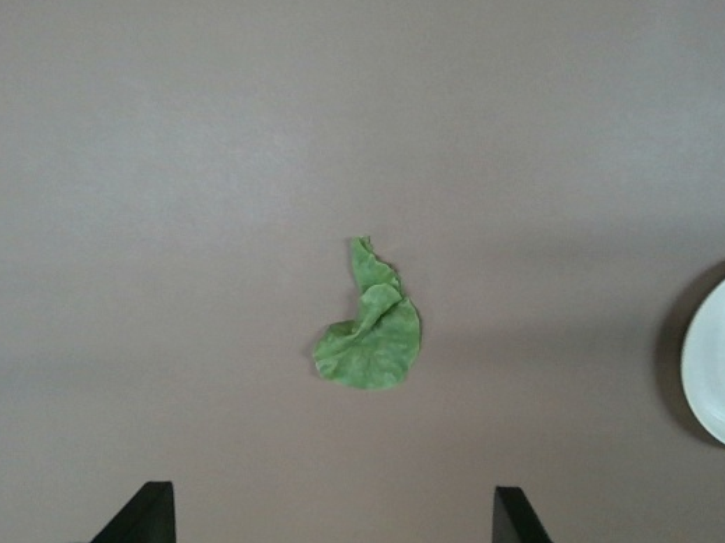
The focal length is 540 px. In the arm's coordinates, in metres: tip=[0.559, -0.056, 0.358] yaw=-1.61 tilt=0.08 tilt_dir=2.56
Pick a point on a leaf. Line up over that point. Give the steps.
Leaf: pixel (369, 351)
Going straight down, the gripper lands at: (373, 318)
Offset right in the image: about -0.005 m
Offset up in the image: about -0.035 m
Image right, in the arm's axes = (cos(yaw), sin(yaw)) = (cos(-1.61), sin(-1.61)) = (-0.039, -0.999)
Image up, in the arm's axes = (-sin(yaw), cos(yaw)) = (0.999, -0.039)
Move = offset right * image right + offset up * image up = -0.005 * (-0.039, -0.999) + (-0.035) * (0.999, -0.039) = (-0.035, 0.006) m
Goal = tip + move = (0.559, -0.056) + (-0.035, 0.006) = (0.524, -0.050) m
Distance to move = sqrt((-0.035)^2 + 0.006^2) = 0.036 m
Lined up to begin with (within 0.02 m)? 0.036 >= 0.02, so no
